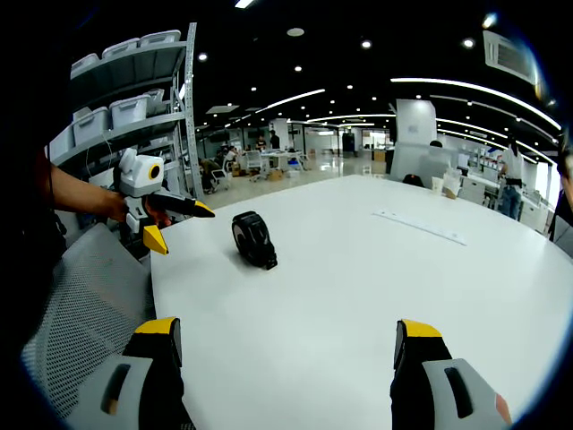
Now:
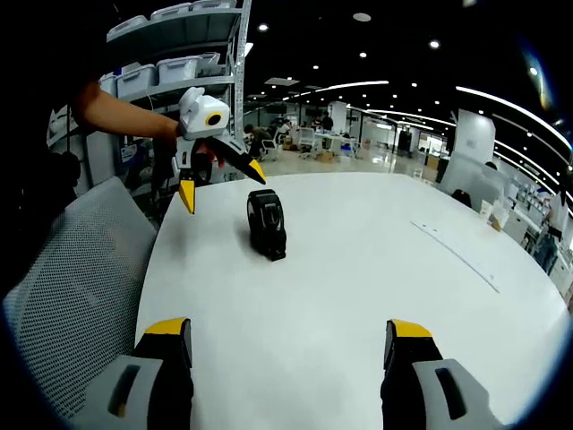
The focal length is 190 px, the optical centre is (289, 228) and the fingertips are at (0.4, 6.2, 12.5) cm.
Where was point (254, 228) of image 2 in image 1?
[245, 247]
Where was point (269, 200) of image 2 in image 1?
[254, 219]
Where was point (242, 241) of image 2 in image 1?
[234, 260]
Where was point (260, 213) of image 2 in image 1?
[248, 232]
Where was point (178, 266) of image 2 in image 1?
[181, 294]
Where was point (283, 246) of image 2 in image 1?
[273, 255]
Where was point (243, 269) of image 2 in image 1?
[245, 281]
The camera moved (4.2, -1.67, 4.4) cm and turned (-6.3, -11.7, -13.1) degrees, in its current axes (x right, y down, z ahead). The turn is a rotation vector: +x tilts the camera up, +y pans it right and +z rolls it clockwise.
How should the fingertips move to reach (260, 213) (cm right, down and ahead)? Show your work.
Match in image 1: (248, 232)
Lens distortion: small
With the camera's turn undone = (248, 232) rotated by (6.3, 11.7, 13.1) degrees = (290, 206)
Parallax in x = 290 − 260 = 30 px
Pixels from centre = 290 − 289 = 1 px
Depth = (focal length × move right − pixels from centre × move ahead) ÷ parallax = (190 × 4.2 − 1 × 4.4) ÷ 30 = (798 − 4.4) ÷ 30 = 793.6 ÷ 30 = 26.5 cm
Right of the camera ≈ -4.2 cm
Down from the camera ≈ -2.1 cm
Offset = (right, down, depth) − fingertips = (-4.2, -2.1, 26.5) − (0.4, 6.2, 12.5) = (-4.6, -8.3, 14.0) cm
Would the fingertips close on that exact spot? no
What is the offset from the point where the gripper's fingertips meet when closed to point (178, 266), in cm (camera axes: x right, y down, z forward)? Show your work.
Match in image 1: (181, 294)
Lens distortion: noticeable, but triangulation still works here
With the camera's turn undone = (181, 294) rotated by (6.3, 11.7, 13.1) degrees = (221, 248)
Parallax in x = 221 − 178 = 43 px
Pixels from centre = 221 − 289 = -68 px
Depth = (focal length × move right − pixels from centre × move ahead) ÷ parallax = (190 × 4.2 − (-68) × 4.4) ÷ 43 = (798 − (-299.2)) ÷ 43 = 1097.2 ÷ 43 = 25.5 cm
Right of the camera ≈ -17.2 cm
Down from the camera ≈ 6.0 cm
Offset = (right, down, depth) − fingertips = (-17.2, 6.0, 25.5) − (0.4, 6.2, 12.5) = (-17.6, -0.2, 13.0) cm
Would the fingertips close on that exact spot? no
